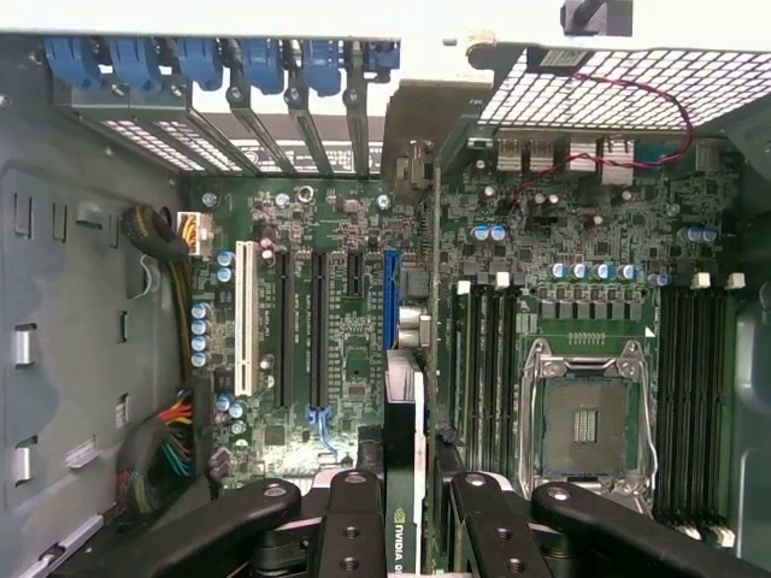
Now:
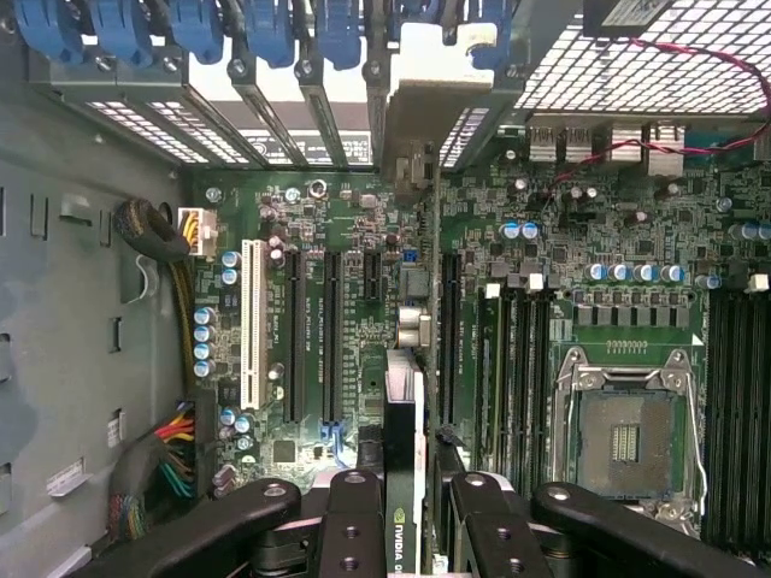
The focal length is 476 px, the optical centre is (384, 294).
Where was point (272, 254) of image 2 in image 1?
[264, 254]
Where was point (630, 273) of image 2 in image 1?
[589, 272]
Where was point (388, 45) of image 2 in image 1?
[364, 75]
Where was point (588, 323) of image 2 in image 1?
[551, 317]
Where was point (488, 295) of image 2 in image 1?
[459, 291]
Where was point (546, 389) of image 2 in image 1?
[513, 377]
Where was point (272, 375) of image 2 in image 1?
[264, 365]
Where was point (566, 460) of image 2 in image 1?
[531, 442]
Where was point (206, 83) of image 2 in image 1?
[207, 106]
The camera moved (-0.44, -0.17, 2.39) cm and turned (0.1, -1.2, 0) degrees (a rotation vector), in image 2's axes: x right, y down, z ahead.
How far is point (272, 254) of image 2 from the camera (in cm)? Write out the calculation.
In image 1: (264, 254)
Lens distortion: small
Without the rotation = (264, 254) rotated by (-0.1, 1.2, 0) degrees = (275, 255)
Parallax in x = 275 − 272 = 3 px, too small to triangulate
Depth by eye ≈ 24.1 cm
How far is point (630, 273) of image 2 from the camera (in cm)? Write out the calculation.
In image 1: (589, 272)
Lens distortion: small
Without the rotation = (589, 272) rotated by (-0.1, 1.2, 0) degrees = (601, 273)
Parallax in x = 601 − 630 = -29 px
Pixels from centre = 601 − 384 = 217 px
Depth = (focal length × move right − pixels from centre × move ahead) / parallax = (476 × (-0.44) − 217 × 2.39) / (-29) = (-209.44 − 518.63) / (-29) = -728.07 / (-29) = 25.1 cm
